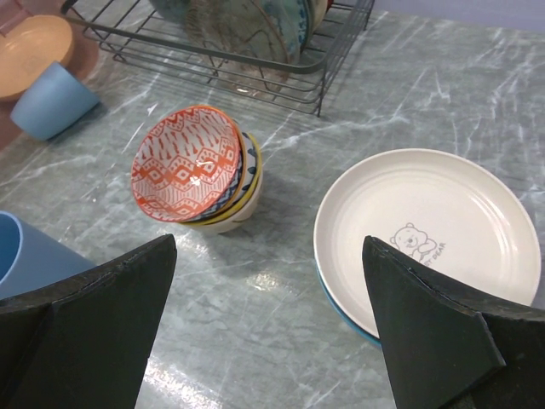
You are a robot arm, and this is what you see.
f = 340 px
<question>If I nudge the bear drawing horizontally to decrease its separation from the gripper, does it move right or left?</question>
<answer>left</answer>
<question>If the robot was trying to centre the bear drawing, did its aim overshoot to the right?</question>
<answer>no</answer>
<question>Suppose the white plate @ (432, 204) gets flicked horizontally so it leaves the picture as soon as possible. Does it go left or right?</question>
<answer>right</answer>
